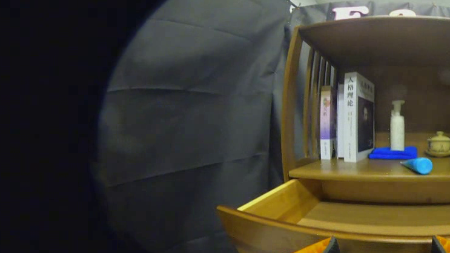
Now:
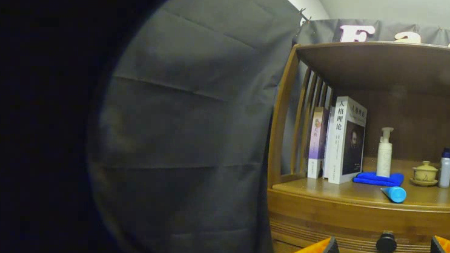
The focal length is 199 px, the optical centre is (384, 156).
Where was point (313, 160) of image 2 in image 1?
[325, 141]
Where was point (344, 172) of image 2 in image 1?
[360, 149]
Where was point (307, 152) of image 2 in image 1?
[318, 133]
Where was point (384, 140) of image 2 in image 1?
[396, 113]
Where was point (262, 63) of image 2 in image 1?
[257, 53]
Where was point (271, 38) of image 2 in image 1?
[261, 28]
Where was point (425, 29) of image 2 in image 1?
[419, 6]
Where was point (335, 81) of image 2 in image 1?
[339, 59]
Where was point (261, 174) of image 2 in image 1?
[269, 164]
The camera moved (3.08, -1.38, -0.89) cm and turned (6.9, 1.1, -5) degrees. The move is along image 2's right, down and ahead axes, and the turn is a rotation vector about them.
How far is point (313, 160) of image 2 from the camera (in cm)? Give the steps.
Match in image 1: (325, 141)
Lens distortion: small
Corrected for the turn = (325, 141) rotated by (-6.9, -1.1, 5) degrees = (322, 160)
Disparity in x = 322 - 313 = 9 px, too small to triangulate
Depth by eye ≈ 56.6 cm
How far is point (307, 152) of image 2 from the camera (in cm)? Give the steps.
Match in image 1: (318, 133)
Lens distortion: too large to triangulate
Depth by eye ≈ 56.3 cm
